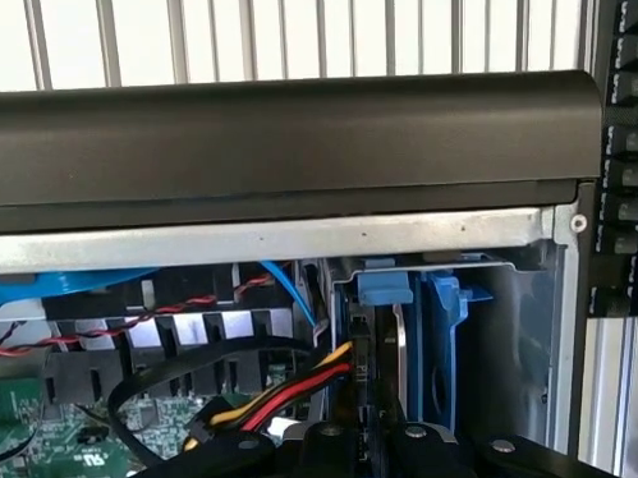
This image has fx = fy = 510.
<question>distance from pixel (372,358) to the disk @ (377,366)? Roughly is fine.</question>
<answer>Around 4 millimeters.</answer>
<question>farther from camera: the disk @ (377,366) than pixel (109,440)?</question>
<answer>No.</answer>
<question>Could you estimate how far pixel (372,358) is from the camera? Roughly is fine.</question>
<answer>Around 165 millimeters.</answer>
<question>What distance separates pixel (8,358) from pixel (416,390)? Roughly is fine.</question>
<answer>Around 256 millimeters.</answer>
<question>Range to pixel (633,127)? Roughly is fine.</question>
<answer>Around 277 millimeters.</answer>
